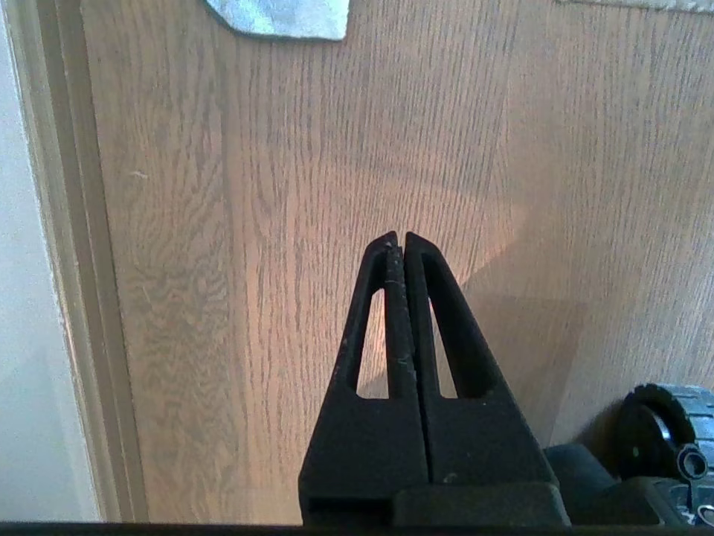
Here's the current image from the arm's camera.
### Is the distance from the camera to the spot at (185, 437) smaller than the distance from the camera to the spot at (265, 181)? Return a boolean.
false

### The spot at (593, 276) or the spot at (39, 356), farther from camera?
the spot at (593, 276)

### Estimate how far from the lens the spot at (675, 49) is. Spell it out.
forty-two centimetres

### What's the range from the camera to the spot at (186, 455)? Spell it out.
sixty centimetres

### Less than 86 centimetres from the camera: is that where the spot at (99, 274) is? Return a boolean.
true

### Quick check: how far is the spot at (186, 455) from the spot at (185, 437)? Spell it out.
three centimetres

